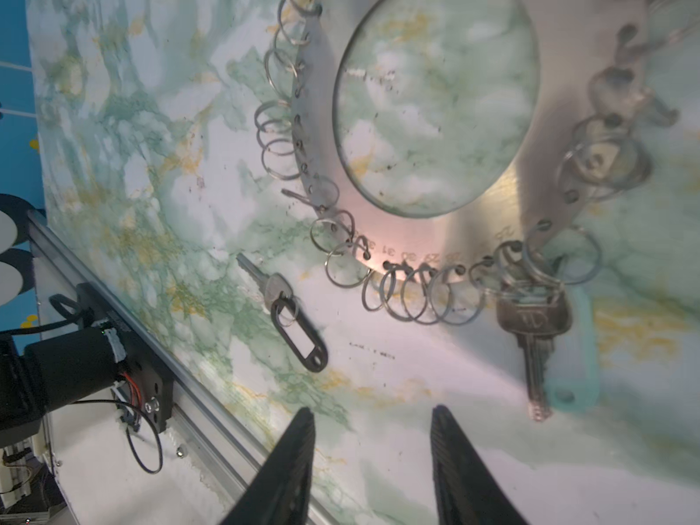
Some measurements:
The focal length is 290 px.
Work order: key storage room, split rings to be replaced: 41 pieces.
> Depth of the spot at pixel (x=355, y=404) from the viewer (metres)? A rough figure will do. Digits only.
0.17
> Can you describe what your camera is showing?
A metal ring plate with many small wire rings around its edge lies on a green and white marbled surface, along with a key on a black tag and another on a pale green tag, with some machinery at the left.
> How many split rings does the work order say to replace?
41 pieces
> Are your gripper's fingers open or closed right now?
Open
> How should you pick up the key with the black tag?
Grip it gently by its tag and lift it straight up off the surface.
